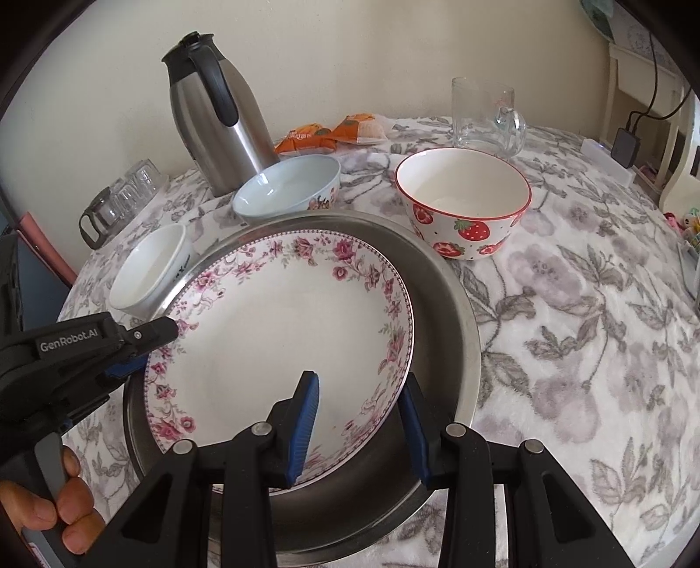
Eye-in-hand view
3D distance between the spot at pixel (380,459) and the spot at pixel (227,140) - 395 millimeters.
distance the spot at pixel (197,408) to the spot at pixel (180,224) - 187 millimeters.
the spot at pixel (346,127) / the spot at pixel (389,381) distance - 366 millimeters.
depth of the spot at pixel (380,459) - 109 millimeters.
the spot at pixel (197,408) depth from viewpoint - 145 millimeters.
